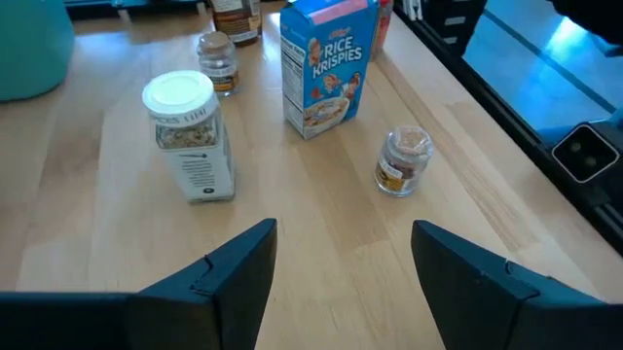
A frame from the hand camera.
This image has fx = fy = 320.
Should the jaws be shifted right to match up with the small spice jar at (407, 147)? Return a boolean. True
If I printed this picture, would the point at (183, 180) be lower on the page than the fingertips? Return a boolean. False
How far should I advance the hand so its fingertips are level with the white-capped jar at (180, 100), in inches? 4.1 in
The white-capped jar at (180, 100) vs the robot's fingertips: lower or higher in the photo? Higher
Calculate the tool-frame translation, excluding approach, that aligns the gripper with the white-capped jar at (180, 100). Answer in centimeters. 9.4 cm to the left, 3.4 cm up
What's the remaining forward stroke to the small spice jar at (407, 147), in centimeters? 15.2 cm
